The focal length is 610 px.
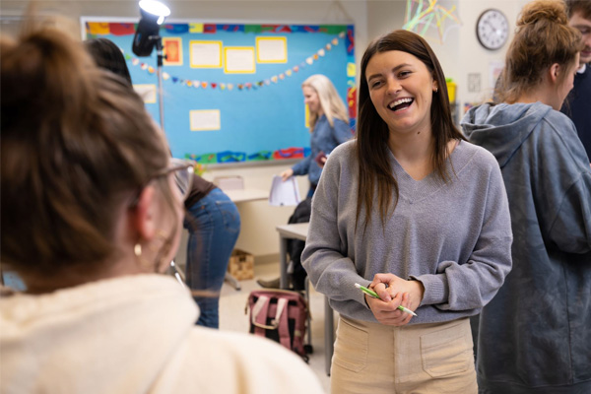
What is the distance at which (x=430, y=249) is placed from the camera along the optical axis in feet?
4.74

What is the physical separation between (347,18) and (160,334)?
5539mm

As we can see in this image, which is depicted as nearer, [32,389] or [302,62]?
[32,389]

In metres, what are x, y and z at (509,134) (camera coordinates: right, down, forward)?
(0.64, -0.19, 1.81)

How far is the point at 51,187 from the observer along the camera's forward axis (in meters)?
0.59

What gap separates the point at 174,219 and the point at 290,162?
5051mm

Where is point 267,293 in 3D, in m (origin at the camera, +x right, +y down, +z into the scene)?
(-0.15, 0.53, 3.37)

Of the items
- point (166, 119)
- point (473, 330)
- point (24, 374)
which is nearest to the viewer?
point (24, 374)

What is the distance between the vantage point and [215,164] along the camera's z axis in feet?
17.9

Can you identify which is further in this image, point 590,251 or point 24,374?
point 590,251

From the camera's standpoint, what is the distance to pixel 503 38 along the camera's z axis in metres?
4.94

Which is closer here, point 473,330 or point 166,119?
point 473,330

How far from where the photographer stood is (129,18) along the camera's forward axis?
503cm

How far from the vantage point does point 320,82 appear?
13.9 ft

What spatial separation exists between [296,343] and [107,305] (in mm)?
2798

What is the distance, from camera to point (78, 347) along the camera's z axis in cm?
58

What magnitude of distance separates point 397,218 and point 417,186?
10 cm

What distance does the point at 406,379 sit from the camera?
1.40 m

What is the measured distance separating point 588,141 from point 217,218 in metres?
1.38

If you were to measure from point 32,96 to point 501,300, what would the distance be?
165cm

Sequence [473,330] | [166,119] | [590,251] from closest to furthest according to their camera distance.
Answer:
[590,251], [473,330], [166,119]

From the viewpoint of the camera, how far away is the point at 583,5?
7.06 ft

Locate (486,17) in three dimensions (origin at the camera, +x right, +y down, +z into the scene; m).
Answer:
(1.50, -1.42, 4.82)
